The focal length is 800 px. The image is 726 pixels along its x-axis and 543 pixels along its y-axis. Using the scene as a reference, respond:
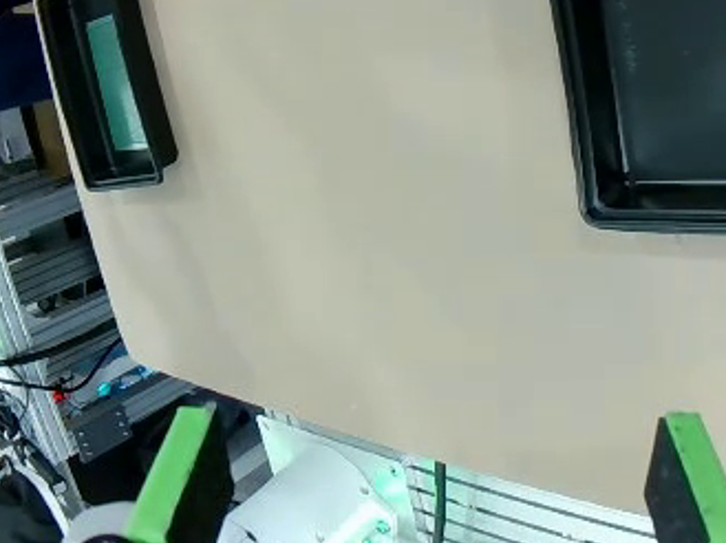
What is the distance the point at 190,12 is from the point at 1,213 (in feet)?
4.062

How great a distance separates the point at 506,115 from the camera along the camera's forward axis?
0.408 m

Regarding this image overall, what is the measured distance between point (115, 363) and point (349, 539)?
4.808 ft

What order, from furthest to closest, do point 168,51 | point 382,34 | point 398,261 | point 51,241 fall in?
point 51,241, point 168,51, point 398,261, point 382,34

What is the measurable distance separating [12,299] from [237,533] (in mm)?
1098

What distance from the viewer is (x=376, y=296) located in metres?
0.532

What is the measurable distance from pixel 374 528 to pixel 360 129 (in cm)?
51.5

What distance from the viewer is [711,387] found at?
1.258 feet

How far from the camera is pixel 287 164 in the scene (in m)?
0.543

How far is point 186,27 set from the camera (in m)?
0.565

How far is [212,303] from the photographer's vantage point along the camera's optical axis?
681 mm

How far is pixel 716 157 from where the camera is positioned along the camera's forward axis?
33.5 cm

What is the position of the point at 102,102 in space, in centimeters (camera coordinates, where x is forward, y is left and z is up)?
(68.8, 24.1, 15.1)

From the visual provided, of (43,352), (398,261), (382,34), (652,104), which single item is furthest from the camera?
(43,352)

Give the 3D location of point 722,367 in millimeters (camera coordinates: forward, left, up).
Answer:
(375, -183, -52)

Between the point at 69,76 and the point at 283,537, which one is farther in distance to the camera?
the point at 283,537

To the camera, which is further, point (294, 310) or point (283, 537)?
point (283, 537)

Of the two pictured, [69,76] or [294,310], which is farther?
[69,76]

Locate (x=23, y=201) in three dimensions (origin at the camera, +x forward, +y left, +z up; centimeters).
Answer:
(173.2, 79.8, 15.0)

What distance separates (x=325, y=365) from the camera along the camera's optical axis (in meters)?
0.602

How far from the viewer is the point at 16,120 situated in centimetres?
207.1

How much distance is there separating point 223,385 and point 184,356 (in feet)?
0.202

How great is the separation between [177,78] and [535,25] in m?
0.323
